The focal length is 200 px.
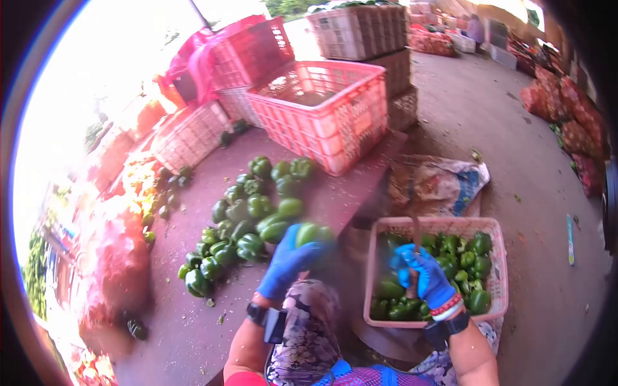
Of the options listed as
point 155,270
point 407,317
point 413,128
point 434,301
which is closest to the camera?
point 434,301

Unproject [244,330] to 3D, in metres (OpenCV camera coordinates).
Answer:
(-0.131, 0.229, 0.296)

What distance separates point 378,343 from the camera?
0.638 metres

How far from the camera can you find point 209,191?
89.3cm

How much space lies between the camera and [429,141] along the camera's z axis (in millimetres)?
1159

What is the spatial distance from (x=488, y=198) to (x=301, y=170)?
1059mm

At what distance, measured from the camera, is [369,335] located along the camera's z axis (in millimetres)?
651

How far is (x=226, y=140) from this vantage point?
102.7 cm

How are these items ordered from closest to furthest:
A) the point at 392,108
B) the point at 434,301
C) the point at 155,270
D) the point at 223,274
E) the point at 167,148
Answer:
the point at 434,301 → the point at 223,274 → the point at 155,270 → the point at 167,148 → the point at 392,108

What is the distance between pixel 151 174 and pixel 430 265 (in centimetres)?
144.1

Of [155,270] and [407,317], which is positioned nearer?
[407,317]

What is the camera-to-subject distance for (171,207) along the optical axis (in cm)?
88.5

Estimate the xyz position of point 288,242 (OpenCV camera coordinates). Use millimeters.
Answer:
(-52, 71, 385)

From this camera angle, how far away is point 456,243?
1.975ft

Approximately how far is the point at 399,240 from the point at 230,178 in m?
0.782

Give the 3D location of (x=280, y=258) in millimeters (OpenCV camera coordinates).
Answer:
(-64, 97, 357)

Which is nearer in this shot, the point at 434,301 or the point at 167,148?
the point at 434,301

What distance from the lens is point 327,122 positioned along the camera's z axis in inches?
20.47

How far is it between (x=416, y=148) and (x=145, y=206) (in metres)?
1.814

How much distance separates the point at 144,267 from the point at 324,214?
0.880 m

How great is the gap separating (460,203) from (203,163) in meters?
1.464

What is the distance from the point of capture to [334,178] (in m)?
0.701

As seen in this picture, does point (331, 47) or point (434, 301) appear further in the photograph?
point (331, 47)
